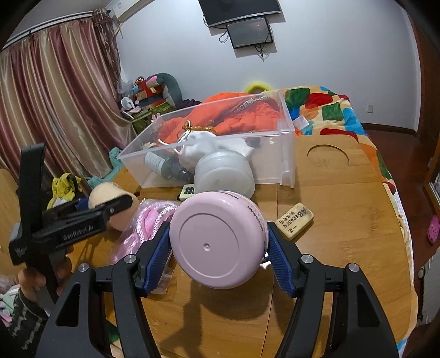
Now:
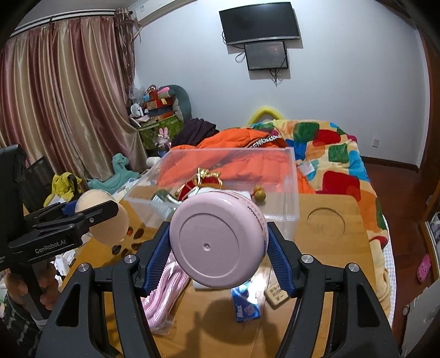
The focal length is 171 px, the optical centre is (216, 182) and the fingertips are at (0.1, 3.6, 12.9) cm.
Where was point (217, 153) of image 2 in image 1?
[208, 113]
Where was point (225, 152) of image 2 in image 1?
[216, 112]
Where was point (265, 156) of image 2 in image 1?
[257, 114]
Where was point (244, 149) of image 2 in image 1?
[235, 108]
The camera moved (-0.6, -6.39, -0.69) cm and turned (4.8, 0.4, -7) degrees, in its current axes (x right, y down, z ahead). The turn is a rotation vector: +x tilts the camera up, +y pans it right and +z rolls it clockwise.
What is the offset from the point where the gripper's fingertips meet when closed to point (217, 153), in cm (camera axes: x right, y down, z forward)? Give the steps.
In image 1: (208, 113)
Lens distortion: too large to triangulate
Estimated depth ≈ 32.7 cm
Right of the camera = (x − centre x) × depth ÷ focal length = (217 − 216) × 32.7 ÷ 171 = 0.2 cm
Down from the camera = (y − centre y) × depth ÷ focal length = (153 − 182) × 32.7 ÷ 171 = -5.5 cm
From the fingertips = (right, down, depth) − fingertips = (0.2, -5.5, 32.7) − (0.1, 3.6, 12.9) = (0.1, -9.1, 19.8) cm
Between the fingers? no
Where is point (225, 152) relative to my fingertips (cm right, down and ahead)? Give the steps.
In image 1: (216, 112)
Lens distortion: too large to triangulate
Estimated depth ≈ 31.9 cm
Right of the camera = (x − centre x) × depth ÷ focal length = (225 − 216) × 31.9 ÷ 171 = 1.7 cm
Down from the camera = (y − centre y) × depth ÷ focal length = (152 − 182) × 31.9 ÷ 171 = -5.6 cm
From the fingertips = (right, down, depth) − fingertips = (1.7, -5.6, 31.9) − (0.1, 3.6, 12.9) = (1.6, -9.2, 19.0) cm
Between the fingers? no
